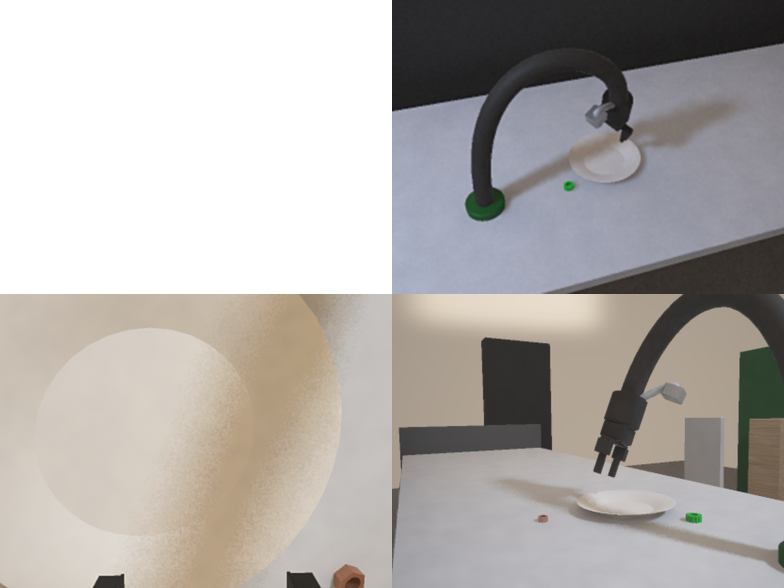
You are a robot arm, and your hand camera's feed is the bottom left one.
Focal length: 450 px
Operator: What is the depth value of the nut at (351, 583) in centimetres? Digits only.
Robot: 28.1
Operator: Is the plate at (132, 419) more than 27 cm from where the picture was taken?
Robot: no
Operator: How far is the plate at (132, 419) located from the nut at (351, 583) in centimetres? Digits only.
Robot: 17.6
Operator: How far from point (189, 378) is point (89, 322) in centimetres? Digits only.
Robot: 5.0
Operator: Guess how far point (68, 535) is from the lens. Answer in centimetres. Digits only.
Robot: 21.5
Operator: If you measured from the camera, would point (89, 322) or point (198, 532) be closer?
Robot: point (89, 322)
